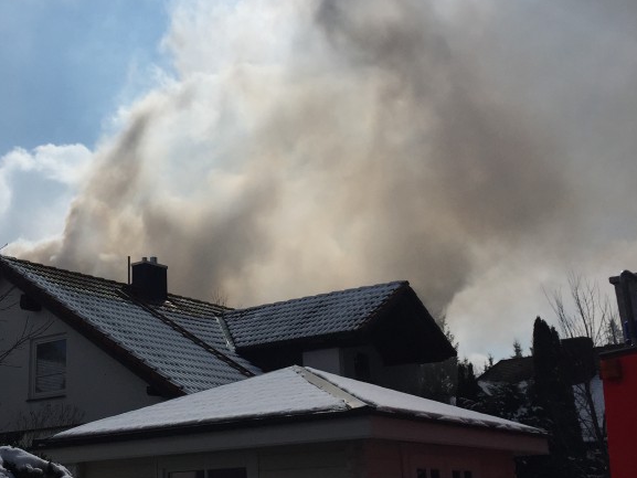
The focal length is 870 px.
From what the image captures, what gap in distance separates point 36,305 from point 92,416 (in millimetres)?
3464

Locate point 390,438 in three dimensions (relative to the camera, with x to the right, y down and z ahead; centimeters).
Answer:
(96, 273, 1221)

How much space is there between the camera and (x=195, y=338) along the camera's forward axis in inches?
905

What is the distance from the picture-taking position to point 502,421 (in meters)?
16.1

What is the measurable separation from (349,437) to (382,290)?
13.2m

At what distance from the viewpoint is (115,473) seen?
560 inches

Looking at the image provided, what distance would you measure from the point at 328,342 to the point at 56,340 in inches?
275

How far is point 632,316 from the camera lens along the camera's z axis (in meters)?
6.74

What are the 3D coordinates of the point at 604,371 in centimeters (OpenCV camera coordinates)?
(193, 90, 625)

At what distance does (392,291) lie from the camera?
24558 millimetres

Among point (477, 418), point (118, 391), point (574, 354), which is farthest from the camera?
point (574, 354)

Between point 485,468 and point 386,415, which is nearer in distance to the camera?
point 386,415

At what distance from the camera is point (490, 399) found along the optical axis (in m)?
28.2

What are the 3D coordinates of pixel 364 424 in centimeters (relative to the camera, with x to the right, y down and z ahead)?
(59, 242, 1163)

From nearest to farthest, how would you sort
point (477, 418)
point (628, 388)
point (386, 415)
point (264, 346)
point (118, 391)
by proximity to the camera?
point (628, 388), point (386, 415), point (477, 418), point (118, 391), point (264, 346)

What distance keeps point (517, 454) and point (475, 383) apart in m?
14.0

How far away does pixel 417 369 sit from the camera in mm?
26571

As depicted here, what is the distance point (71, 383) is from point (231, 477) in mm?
7449

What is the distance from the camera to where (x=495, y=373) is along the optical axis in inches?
2180

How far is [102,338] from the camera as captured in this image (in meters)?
19.3

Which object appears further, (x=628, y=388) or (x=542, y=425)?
(x=542, y=425)

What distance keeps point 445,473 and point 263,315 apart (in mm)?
12132

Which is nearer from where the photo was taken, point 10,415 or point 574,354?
point 10,415
